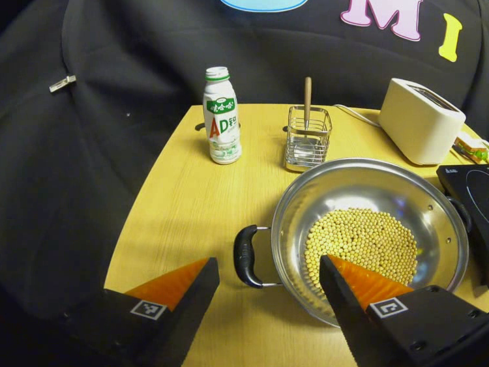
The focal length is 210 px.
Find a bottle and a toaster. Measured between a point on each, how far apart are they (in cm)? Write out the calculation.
Bottle: at (222, 116), depth: about 32.9 cm
Toaster: at (420, 120), depth: about 35.5 cm
Offset in the image plane: about 41.4 cm
Depth offset = 35.5 - 32.9 = 2.6 cm
Straight-line distance = sqrt(offset in the image plane^2 + depth offset^2) = sqrt(41.4^2 + 2.6^2) = 41.5 cm
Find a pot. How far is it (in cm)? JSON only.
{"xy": [368, 233], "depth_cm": 26.8}
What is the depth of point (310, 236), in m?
0.269
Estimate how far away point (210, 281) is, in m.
0.117
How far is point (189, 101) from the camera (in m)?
0.625
